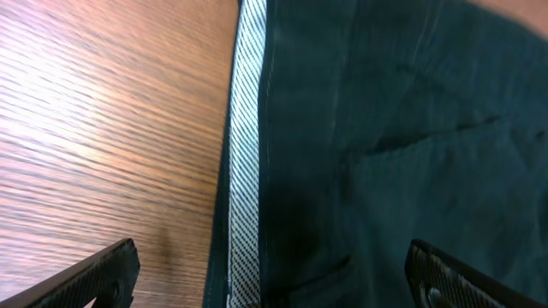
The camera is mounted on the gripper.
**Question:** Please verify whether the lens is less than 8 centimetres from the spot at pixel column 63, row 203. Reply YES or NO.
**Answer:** NO.

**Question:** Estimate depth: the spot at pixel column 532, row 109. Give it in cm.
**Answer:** 23.7 centimetres.

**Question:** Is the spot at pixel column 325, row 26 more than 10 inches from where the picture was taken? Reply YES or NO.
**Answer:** NO.

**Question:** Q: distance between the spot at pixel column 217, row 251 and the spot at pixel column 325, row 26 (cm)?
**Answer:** 13.9 centimetres.

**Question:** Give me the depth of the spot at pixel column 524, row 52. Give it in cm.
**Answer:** 23.4 centimetres.

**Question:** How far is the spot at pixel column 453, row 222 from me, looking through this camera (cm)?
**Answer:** 20.1 centimetres.

